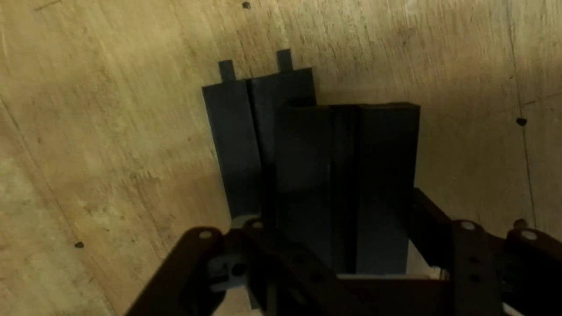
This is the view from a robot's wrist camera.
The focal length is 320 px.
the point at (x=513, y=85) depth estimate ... 19.3 cm
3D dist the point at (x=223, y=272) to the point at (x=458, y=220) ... 9.3 cm
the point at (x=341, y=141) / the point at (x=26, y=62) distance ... 19.6 cm
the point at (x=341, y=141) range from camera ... 15.3 cm
